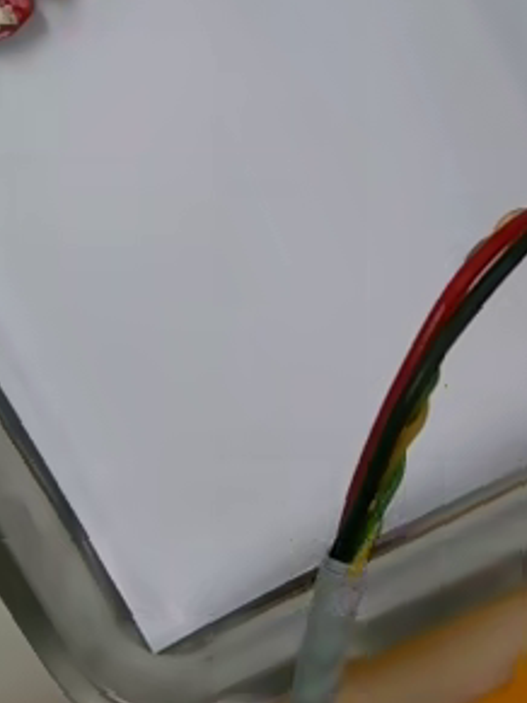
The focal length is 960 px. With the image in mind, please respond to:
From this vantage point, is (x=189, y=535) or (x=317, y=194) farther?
(x=189, y=535)

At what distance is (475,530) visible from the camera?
11.45 inches

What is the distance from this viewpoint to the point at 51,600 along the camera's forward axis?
302 mm

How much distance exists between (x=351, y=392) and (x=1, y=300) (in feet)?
0.379

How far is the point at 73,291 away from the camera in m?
0.305

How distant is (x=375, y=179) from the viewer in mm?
285

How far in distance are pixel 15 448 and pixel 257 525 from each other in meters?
0.082

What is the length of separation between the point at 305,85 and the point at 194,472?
0.416 ft

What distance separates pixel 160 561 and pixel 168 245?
0.343 ft

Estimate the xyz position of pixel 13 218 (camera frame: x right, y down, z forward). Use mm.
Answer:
(-79, -42, 303)

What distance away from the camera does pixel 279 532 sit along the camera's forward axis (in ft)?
1.023

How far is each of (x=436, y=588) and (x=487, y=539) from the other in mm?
21

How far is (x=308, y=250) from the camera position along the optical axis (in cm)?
29.2

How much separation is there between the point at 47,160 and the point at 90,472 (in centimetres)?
10.1

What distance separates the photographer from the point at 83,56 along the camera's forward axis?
28.9 cm

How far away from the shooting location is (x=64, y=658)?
0.300 meters

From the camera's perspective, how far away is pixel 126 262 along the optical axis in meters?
0.301

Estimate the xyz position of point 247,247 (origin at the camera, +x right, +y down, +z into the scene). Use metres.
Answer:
(-0.005, -0.032, 0.295)

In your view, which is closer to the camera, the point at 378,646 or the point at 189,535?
the point at 378,646

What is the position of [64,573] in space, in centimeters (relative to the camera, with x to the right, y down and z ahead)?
(-6.3, 7.0, 30.9)
